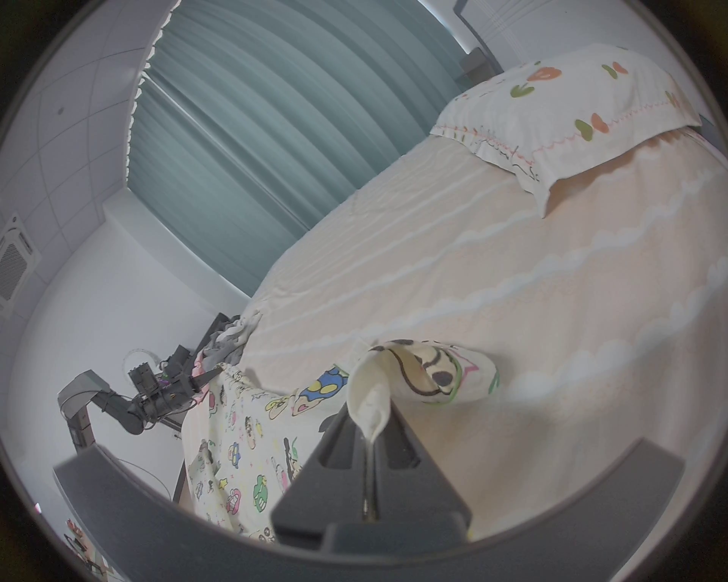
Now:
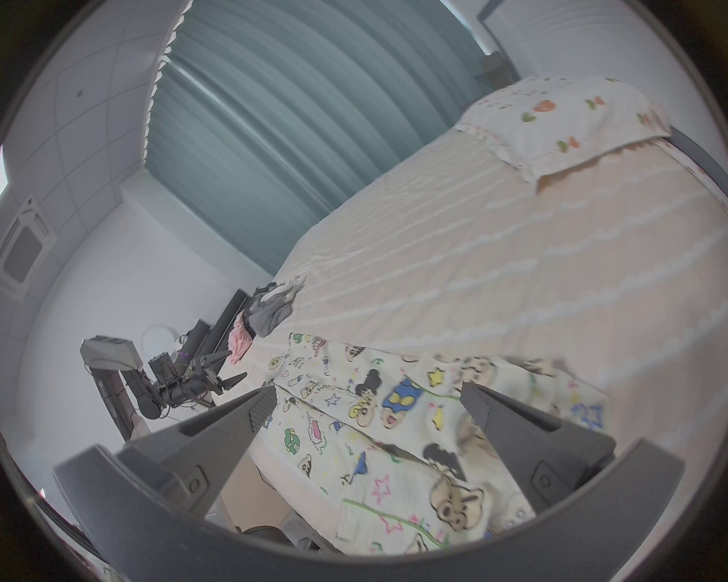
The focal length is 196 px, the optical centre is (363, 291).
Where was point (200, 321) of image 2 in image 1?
[180, 346]
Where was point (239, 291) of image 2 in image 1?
[220, 315]
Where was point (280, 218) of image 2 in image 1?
[257, 240]
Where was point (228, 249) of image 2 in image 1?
[209, 272]
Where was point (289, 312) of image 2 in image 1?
[238, 360]
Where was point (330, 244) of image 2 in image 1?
[290, 275]
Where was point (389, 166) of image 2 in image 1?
[363, 183]
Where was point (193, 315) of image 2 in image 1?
[172, 340]
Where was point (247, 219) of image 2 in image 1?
[225, 241]
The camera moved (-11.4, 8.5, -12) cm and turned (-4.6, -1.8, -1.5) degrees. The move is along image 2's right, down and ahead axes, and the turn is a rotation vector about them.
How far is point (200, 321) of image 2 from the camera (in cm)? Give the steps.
Match in image 1: (180, 346)
Lens distortion: too large to triangulate
Depth by eye ≈ 200.9 cm
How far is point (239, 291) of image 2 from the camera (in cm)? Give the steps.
Match in image 1: (220, 315)
Lens distortion: too large to triangulate
Depth by eye ≈ 239.4 cm
